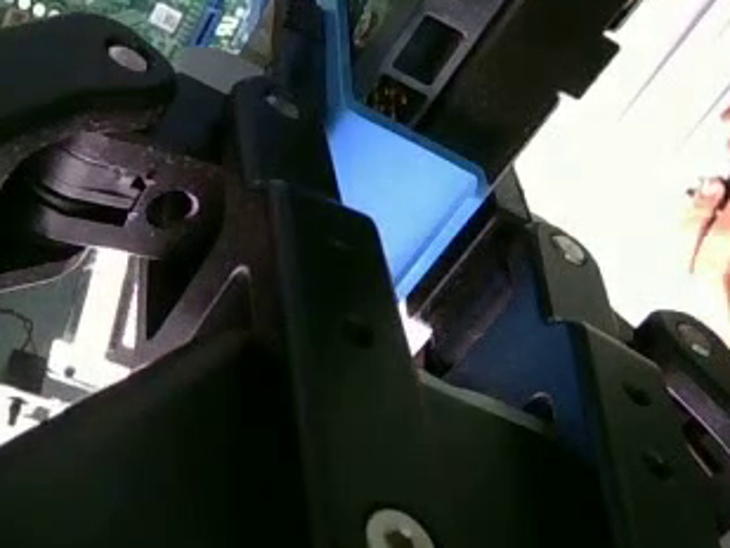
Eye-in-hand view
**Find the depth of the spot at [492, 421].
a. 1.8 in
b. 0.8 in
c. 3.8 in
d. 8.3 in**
c

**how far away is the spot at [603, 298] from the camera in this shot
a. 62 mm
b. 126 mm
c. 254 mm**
b

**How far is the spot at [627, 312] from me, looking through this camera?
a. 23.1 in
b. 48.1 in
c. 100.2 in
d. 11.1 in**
a

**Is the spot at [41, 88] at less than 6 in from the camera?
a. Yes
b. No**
a

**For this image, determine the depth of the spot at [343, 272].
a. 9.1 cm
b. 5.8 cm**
a

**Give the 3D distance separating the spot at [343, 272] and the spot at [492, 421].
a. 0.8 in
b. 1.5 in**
a

